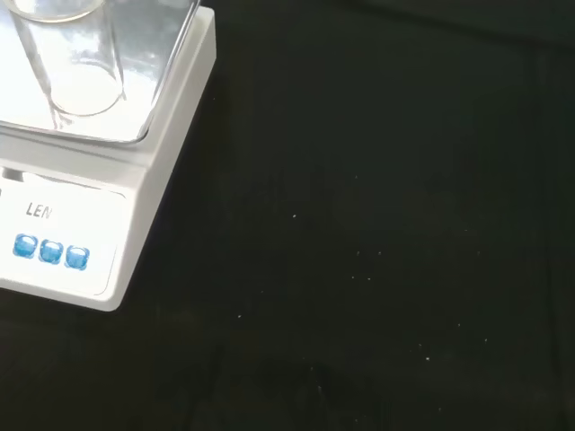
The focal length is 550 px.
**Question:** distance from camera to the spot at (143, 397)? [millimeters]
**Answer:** approx. 334 millimeters

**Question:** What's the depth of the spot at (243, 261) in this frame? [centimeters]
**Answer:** approx. 38.8 centimeters

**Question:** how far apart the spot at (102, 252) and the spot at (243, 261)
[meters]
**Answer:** approx. 0.096 meters

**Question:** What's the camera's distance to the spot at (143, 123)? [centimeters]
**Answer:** approx. 34.4 centimeters

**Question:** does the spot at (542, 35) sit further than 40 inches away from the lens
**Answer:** no

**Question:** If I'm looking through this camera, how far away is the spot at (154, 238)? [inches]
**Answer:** approx. 15.3 inches

